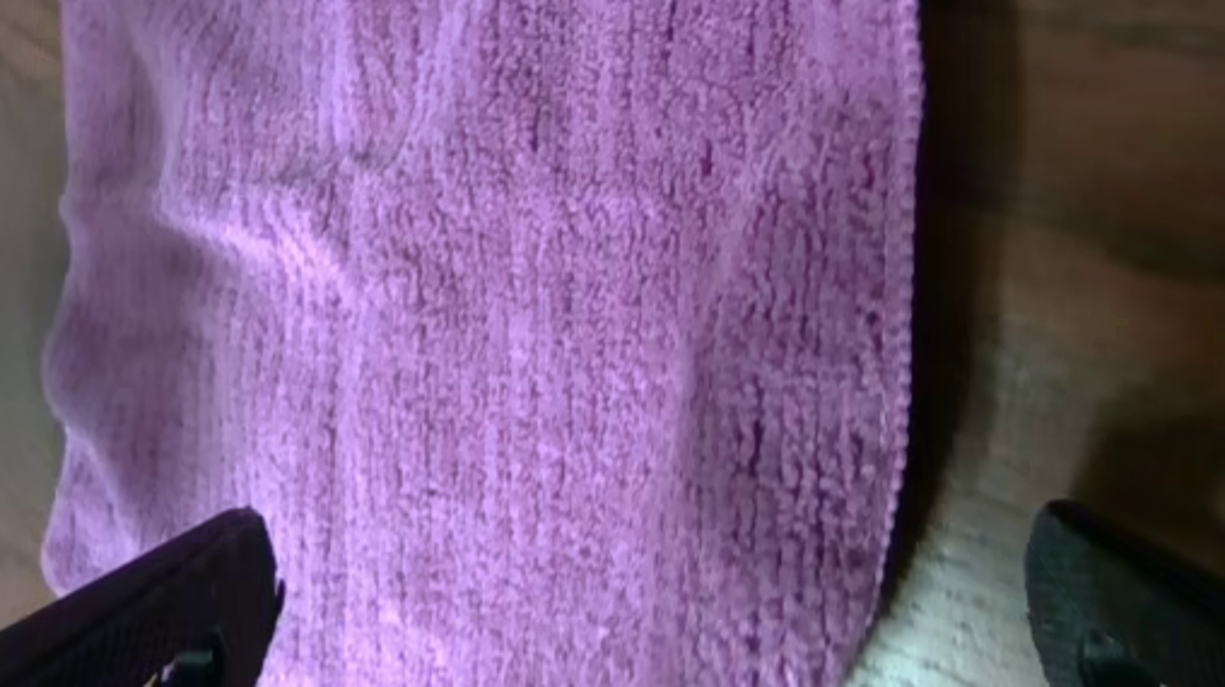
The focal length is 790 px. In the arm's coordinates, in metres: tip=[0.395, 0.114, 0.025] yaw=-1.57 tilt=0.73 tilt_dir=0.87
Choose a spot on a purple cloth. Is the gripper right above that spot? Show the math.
Purple cloth: at (495, 87)
Where the gripper would land: (730, 517)
Offset right in the picture ≈ -0.059 m
Offset up in the picture ≈ 0.074 m
Picture right, in the arm's axes = (cos(yaw), sin(yaw)) = (cos(-1.57), sin(-1.57)) = (0.001, -1.000)
Picture up, in the arm's axes = (-sin(yaw), cos(yaw)) = (1.000, 0.001)
Move = offset right · picture right + offset up · picture up = -0.059 · (0.001, -1.000) + 0.074 · (1.000, 0.001) = (0.074, 0.059) m
Target = tip + move = (0.395, 0.114) + (0.074, 0.059) = (0.469, 0.173) m
Distance to move = √(0.074² + 0.059²) = 0.095 m
Lined up (within 0.02 m)? 0.095 ≥ 0.02, so no
